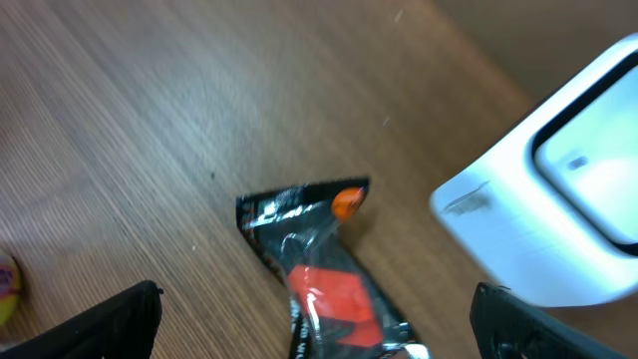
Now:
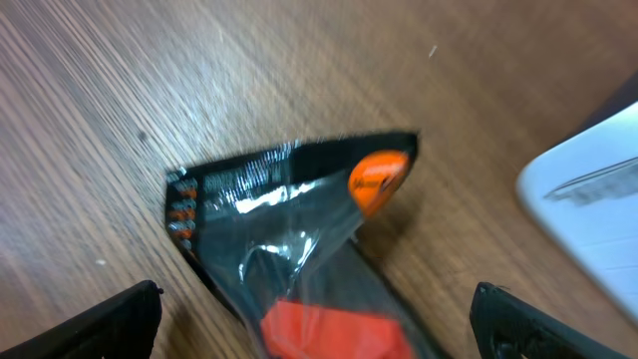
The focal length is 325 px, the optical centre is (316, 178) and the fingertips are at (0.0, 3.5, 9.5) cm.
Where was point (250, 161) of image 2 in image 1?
[282, 193]
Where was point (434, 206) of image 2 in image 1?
[383, 217]
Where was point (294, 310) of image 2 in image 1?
[305, 268]
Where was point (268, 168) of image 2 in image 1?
[291, 197]
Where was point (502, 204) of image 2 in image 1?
[423, 215]
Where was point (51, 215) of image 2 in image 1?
[163, 222]
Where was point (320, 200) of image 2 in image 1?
[318, 214]
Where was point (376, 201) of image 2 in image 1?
[346, 215]
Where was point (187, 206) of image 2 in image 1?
[250, 216]
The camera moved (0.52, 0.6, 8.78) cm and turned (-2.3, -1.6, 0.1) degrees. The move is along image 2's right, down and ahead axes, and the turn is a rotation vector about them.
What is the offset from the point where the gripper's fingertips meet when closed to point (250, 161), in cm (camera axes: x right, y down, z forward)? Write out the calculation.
In image 1: (282, 193)
Lens distortion: small
Without the rotation = (282, 193) rotated by (2.3, 1.6, -0.1) degrees = (291, 180)
Parallax in x = 291 - 250 = 41 px
Pixels from centre = 291 - 316 = -25 px
Depth = (focal length * move right - pixels from centre * move ahead) / parallax = (325 * 0.52 - (-25) * 8.78) / 41 = (169 - (-219.5)) / 41 = 388.5 / 41 = 9.5 cm
Right of the camera = (x - centre x) * depth / focal length = (250 - 316) * 9.5 / 325 = -1.9 cm
Down from the camera = (y - centre y) * depth / focal length = (161 - 178) * 9.5 / 325 = -0.5 cm
Offset = (right, down, depth) - fingertips = (-1.9, -0.5, 9.5) - (0.0, 3.5, 9.5) = (-1.9, -4.0, 0.0) cm
Would the fingertips close on that exact spot? no
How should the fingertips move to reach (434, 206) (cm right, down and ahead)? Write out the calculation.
In image 1: (383, 217)
Lens distortion: small
Without the rotation = (383, 217) rotated by (2.3, 1.6, -0.1) degrees = (392, 204)
Parallax in x = 392 - 434 = -42 px
Pixels from centre = 392 - 316 = 76 px
Depth = (focal length * move right - pixels from centre * move ahead) / parallax = (325 * 0.52 - 76 * 8.78) / (-42) = (169 - 667.28) / (-42) = -498.28 / (-42) = 11.9 cm
Right of the camera = (x - centre x) * depth / focal length = (434 - 316) * 11.9 / 325 = 4.3 cm
Down from the camera = (y - centre y) * depth / focal length = (206 - 178) * 11.9 / 325 = 1.0 cm
Offset = (right, down, depth) - fingertips = (4.3, 1.0, 11.9) - (0.0, 3.5, 9.5) = (4.3, -2.5, 2.4) cm
Would the fingertips close on that exact spot? no
